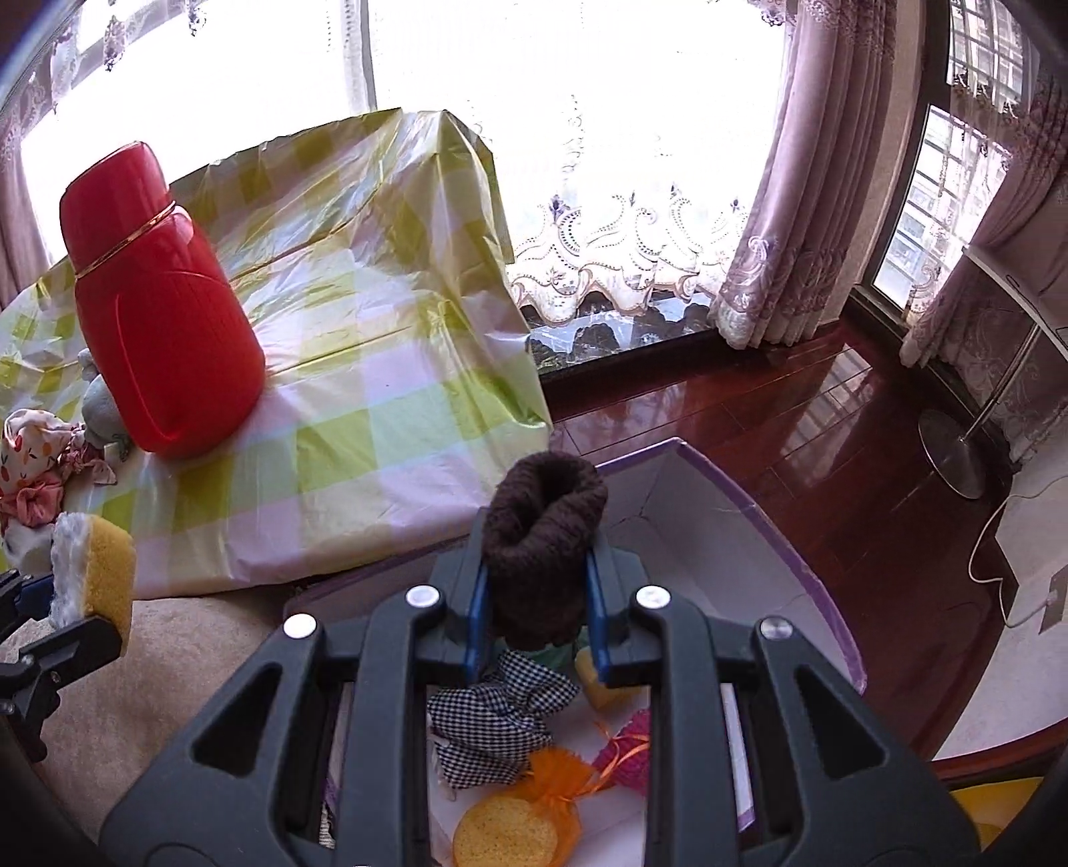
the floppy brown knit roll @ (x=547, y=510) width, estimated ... 0.026 metres
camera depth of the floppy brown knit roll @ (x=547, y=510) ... 0.104 metres
